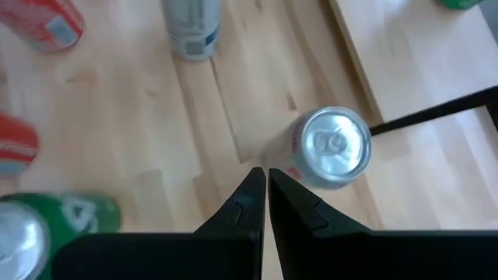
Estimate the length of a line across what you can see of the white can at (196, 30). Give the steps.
Actual span ≈ 4.9 cm
Edges: (169, 30), (217, 30)
Span in pixels = 217 − 169 = 48 px
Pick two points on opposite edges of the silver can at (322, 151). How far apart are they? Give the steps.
Actual span ≈ 6.0 cm
Edges: (293, 122), (352, 181)
Span in pixels = √((352 − 293)² + (181 − 122)²) = 83 px
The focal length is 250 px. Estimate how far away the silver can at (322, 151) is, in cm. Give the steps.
Depth = focal length × actual span ÷ span in pixels = 250 × 6.0 ÷ 83 = 18.1 cm
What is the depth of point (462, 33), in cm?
31.5
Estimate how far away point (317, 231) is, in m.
0.057
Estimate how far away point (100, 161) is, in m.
0.272
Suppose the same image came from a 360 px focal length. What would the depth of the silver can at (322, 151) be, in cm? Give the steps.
Depth = focal length × actual span ÷ span in pixels = 360 × 6.0 ÷ 83 = 26.0 cm
